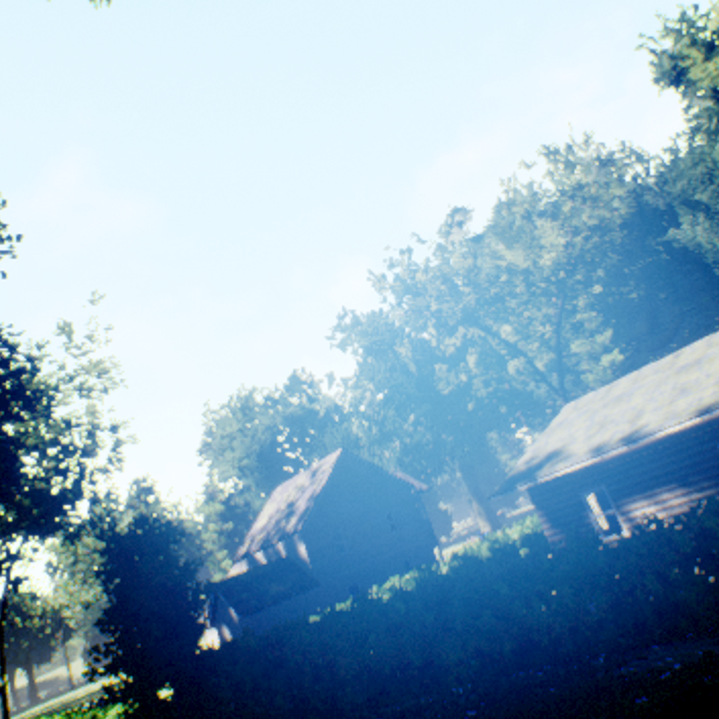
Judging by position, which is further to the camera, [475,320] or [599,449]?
[475,320]

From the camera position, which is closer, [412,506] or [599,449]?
[599,449]

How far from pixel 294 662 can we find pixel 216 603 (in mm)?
28085

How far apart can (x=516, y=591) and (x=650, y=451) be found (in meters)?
9.73

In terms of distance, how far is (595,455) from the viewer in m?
19.6

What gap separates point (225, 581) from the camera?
4354cm

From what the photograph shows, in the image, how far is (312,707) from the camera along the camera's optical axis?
693 inches

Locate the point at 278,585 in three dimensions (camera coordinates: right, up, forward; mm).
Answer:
(-5058, -14188, 43466)

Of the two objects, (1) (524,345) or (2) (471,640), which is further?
(1) (524,345)

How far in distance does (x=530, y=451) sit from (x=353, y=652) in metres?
11.5

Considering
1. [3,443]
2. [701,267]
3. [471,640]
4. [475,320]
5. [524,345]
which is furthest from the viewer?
[524,345]

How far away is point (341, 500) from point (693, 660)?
139 ft

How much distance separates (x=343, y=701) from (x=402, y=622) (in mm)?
2445

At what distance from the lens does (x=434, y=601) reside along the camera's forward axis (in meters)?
13.8

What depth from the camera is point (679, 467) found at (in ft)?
62.4

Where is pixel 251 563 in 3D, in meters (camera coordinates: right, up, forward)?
(-7.95, -15.05, 51.13)

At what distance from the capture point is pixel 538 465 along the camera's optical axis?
74.2 feet

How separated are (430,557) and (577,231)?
2590 centimetres

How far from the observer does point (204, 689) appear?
22372mm

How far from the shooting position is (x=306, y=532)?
4525 cm

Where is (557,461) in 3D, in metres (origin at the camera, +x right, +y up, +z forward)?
(6.52, -3.26, 21.62)

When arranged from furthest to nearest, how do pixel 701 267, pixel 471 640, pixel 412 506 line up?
pixel 701 267, pixel 412 506, pixel 471 640

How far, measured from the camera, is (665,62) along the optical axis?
190 ft
